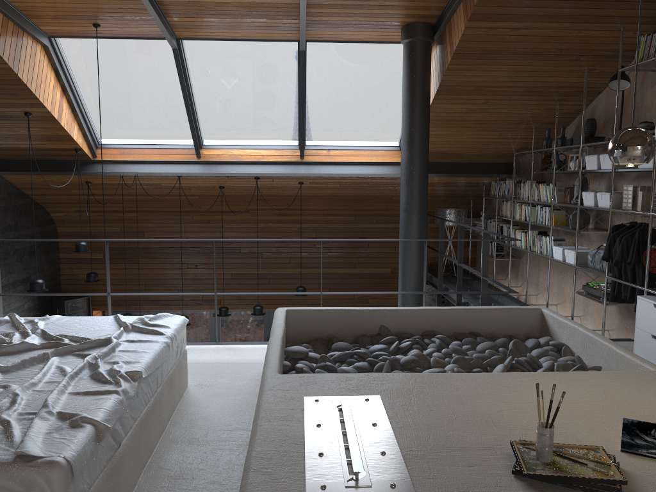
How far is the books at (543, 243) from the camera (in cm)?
641.9
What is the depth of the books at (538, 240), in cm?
660.7
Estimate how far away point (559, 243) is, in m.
6.095
